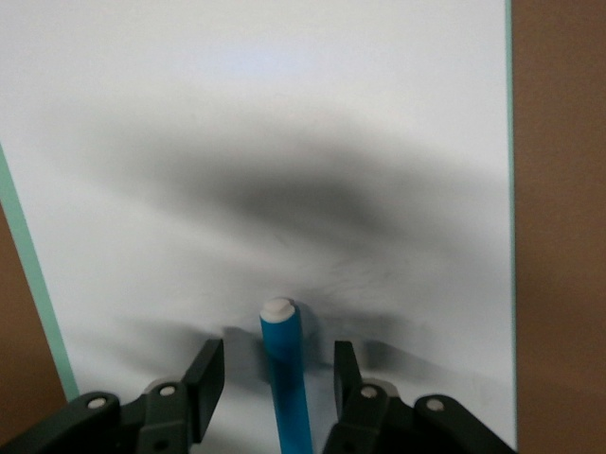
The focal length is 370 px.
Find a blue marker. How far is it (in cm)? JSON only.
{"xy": [280, 322], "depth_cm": 15.5}
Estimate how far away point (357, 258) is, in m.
0.16
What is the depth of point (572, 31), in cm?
13.9
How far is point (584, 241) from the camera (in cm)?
15.6
